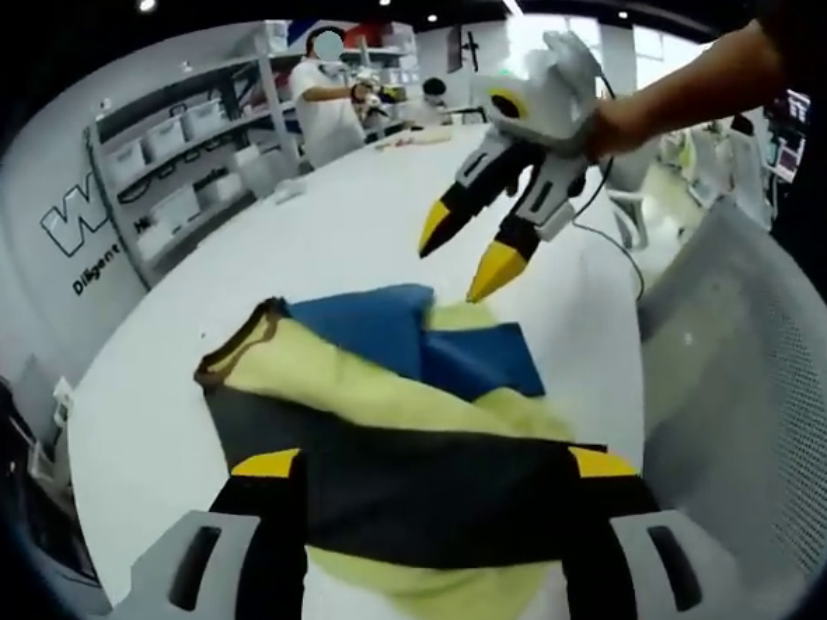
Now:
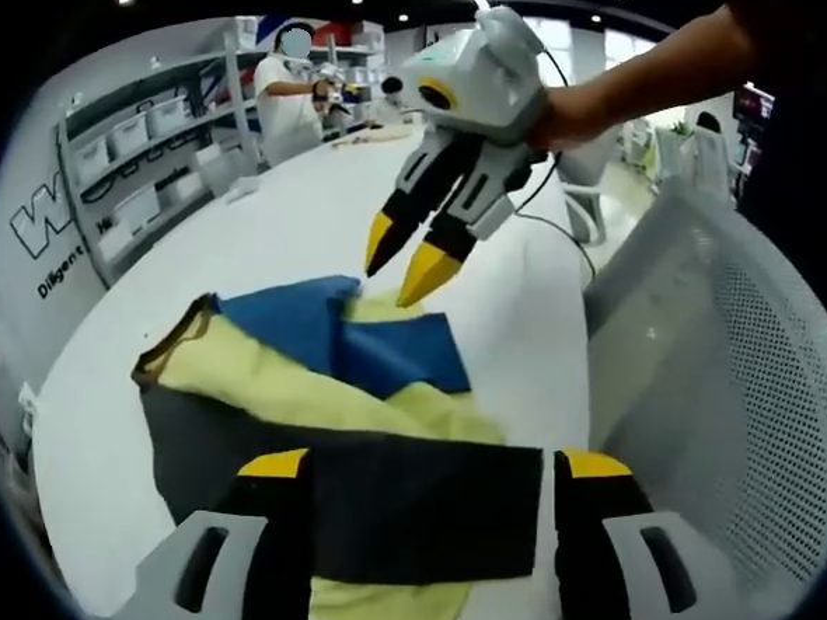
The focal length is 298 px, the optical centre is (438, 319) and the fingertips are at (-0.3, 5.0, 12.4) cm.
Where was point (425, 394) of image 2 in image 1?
[509, 398]
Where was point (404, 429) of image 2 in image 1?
[492, 429]
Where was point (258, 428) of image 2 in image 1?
[346, 431]
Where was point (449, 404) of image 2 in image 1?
[529, 406]
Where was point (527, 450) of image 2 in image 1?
[593, 446]
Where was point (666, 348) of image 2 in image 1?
[707, 358]
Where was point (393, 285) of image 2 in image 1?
[461, 284]
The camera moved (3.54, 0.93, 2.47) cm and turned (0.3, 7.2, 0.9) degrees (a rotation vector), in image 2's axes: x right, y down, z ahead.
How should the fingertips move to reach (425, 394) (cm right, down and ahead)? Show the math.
Same point in image 1: (509, 398)
Lens distortion: small
Without the rotation = (509, 398) rotated by (-0.3, -7.2, -0.9) degrees = (472, 397)
Shift in x = 472 - 425 = 47 px
Pixels from centre = 472 - 438 = 34 px
Depth = (focal length * move right - pixels from centre * move ahead) / shift = (298 * 3.54 - 34 * 2.47) / 47 = (1054.92 - 83.98) / 47 = 970.94 / 47 = 20.7 cm
Right of the camera ≈ -1.0 cm
Down from the camera ≈ 5.3 cm
Offset = (right, down, depth) - fingertips = (-1.0, 5.3, 20.7) - (-0.3, 5.0, 12.4) = (-0.7, 0.3, 8.3) cm
Would closing now pinch that exact spot? no
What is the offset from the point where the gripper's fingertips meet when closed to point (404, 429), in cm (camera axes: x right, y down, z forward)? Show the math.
Same point in image 1: (492, 429)
Lens distortion: too large to triangulate
Depth by eye ≈ 18.8 cm
Right of the camera ≈ -2.3 cm
Down from the camera ≈ 7.3 cm
Offset = (right, down, depth) - fingertips = (-2.3, 7.3, 18.8) - (-0.3, 5.0, 12.4) = (-2.0, 2.3, 6.4) cm
Would closing now pinch that exact spot? no
